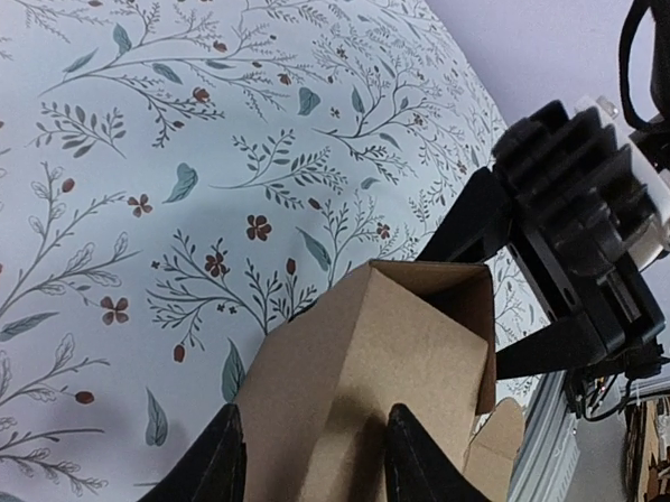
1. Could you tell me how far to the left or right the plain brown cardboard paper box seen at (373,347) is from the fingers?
right by 1.6 cm
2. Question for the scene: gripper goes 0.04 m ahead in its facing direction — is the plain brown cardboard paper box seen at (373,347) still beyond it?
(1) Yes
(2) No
(2) No
